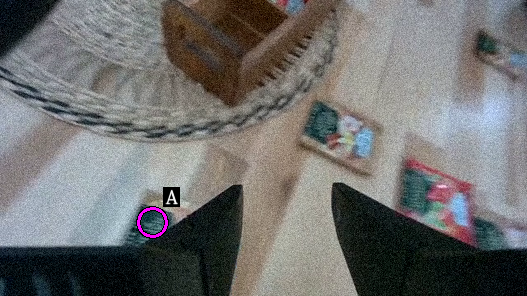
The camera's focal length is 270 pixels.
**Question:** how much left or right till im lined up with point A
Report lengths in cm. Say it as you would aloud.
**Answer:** Left nine centimetres.

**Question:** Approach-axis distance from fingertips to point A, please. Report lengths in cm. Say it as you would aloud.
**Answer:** Six centimetres.

